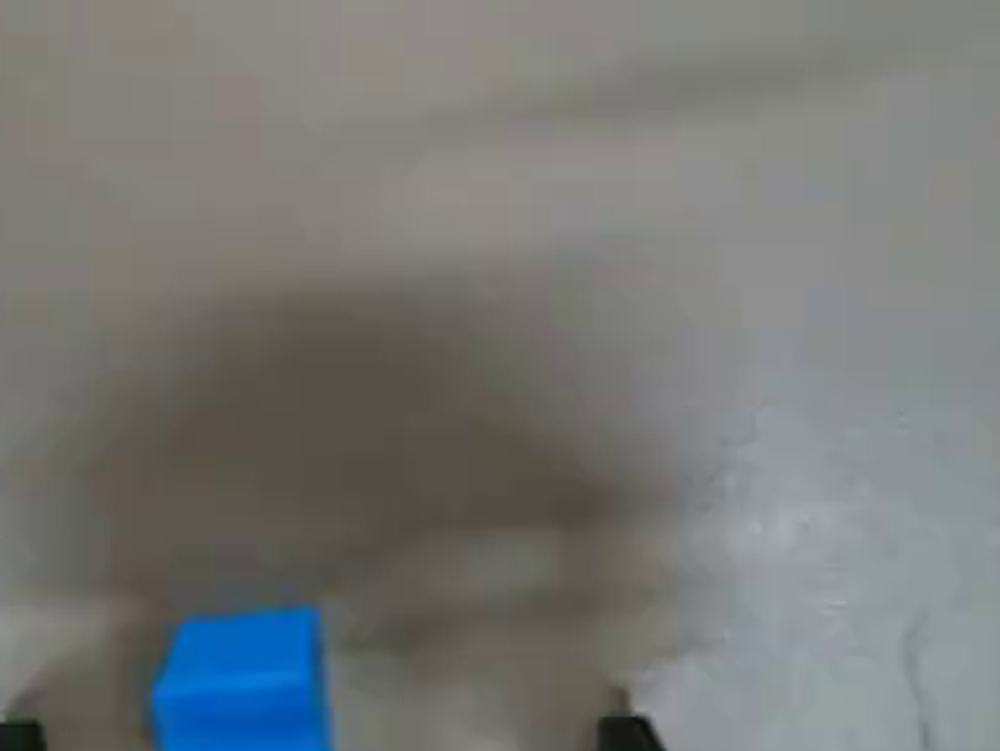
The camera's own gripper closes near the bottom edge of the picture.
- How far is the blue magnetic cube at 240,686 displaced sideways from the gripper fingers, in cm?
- 0.9 centimetres to the left
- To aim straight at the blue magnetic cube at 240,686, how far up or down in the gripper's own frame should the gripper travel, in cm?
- 2.1 centimetres up
